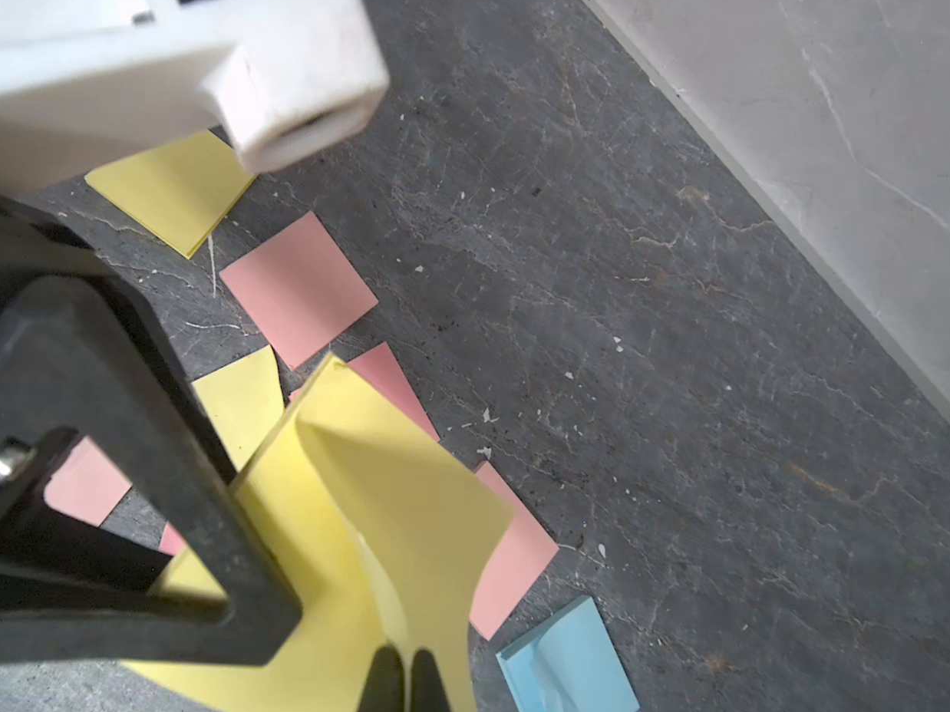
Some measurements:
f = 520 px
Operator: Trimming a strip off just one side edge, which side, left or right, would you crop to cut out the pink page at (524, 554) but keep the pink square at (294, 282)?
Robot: right
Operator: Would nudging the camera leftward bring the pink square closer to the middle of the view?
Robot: yes
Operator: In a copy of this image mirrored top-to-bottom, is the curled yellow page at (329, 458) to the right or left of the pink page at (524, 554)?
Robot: left
